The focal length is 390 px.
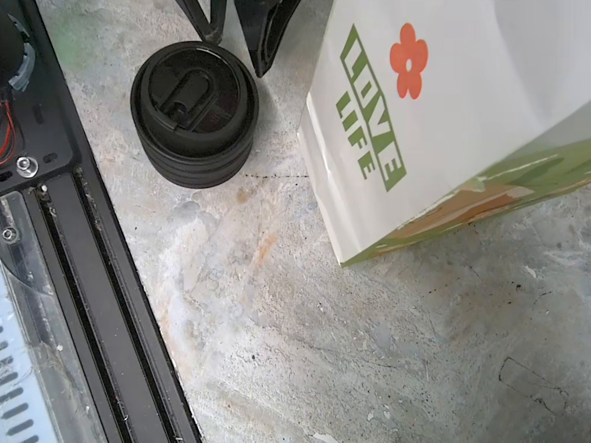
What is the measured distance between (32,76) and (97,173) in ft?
0.283

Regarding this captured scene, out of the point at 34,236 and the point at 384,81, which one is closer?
the point at 384,81

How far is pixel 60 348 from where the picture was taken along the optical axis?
0.262 meters

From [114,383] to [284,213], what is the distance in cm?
17.7

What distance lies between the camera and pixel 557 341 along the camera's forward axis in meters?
0.333

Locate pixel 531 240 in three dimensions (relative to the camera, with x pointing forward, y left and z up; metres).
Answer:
(0.349, -0.191, -0.017)

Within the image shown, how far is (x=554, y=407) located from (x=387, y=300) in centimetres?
14.9

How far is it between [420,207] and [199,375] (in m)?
0.194

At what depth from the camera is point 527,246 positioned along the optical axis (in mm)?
348

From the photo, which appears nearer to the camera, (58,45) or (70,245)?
(70,245)

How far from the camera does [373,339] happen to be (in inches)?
12.15

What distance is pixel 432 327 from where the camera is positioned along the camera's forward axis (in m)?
0.319

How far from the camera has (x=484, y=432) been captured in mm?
307

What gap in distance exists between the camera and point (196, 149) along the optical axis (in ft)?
0.891

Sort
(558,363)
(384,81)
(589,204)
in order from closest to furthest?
(384,81) → (558,363) → (589,204)

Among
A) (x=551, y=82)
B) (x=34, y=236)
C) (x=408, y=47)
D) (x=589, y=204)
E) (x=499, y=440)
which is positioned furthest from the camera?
(x=589, y=204)

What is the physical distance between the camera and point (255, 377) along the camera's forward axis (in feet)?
0.939

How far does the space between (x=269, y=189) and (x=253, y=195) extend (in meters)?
0.014

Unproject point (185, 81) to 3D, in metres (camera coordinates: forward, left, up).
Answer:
(0.273, 0.077, 0.090)

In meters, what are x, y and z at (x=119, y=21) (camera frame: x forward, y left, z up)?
(0.330, 0.151, 0.158)

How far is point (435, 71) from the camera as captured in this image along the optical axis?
156 millimetres

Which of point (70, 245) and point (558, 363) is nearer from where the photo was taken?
point (70, 245)

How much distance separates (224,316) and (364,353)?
0.364 ft
